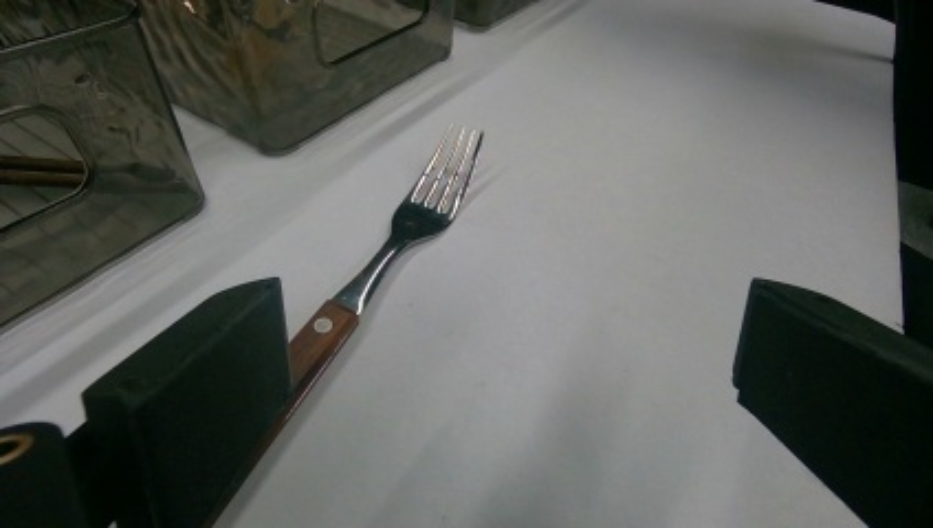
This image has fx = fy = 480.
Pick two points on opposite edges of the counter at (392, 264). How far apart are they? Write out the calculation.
Physical span ≈ 32.6 cm
Opposite edges: (117, 264), (898, 264)
Apparent span = 898 − 117 = 781 px
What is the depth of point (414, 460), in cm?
13.7
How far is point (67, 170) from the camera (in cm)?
18.7
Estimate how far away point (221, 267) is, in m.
0.177
